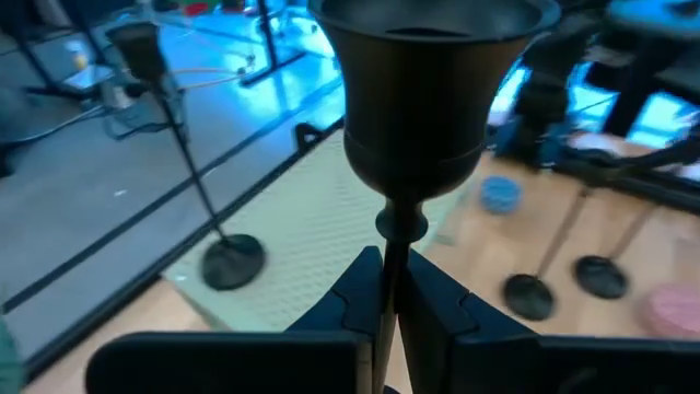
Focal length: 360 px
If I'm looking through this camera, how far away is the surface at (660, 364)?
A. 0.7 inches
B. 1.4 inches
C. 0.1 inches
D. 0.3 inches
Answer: B. 1.4 inches
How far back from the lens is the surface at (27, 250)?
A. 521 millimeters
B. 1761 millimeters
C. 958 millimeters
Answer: B. 1761 millimeters
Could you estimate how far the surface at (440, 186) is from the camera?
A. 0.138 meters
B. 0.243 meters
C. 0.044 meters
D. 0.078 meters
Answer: D. 0.078 meters
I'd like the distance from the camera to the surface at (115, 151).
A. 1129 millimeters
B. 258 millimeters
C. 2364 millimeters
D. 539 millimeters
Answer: C. 2364 millimeters
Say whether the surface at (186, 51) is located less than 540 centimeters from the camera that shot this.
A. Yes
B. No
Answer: A. Yes
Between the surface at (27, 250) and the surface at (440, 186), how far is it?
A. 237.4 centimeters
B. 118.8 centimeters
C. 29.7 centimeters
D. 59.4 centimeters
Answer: A. 237.4 centimeters
